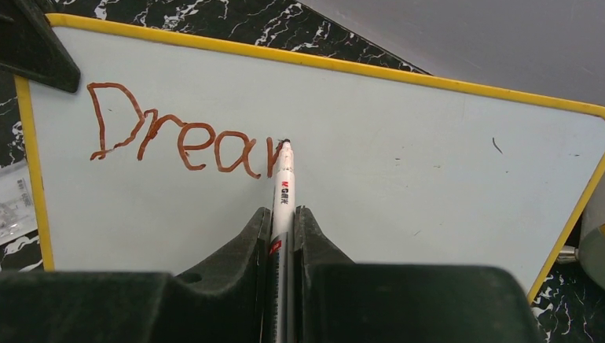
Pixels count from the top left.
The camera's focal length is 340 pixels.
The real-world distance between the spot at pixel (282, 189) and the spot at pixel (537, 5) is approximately 48.6 centimetres.
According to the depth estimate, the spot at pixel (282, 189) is 15.4 centimetres from the camera.
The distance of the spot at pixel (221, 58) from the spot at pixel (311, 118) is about 5.7 centimetres.
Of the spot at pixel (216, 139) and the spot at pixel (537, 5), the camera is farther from the spot at pixel (537, 5).
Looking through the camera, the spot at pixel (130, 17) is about 48.4 centimetres away.
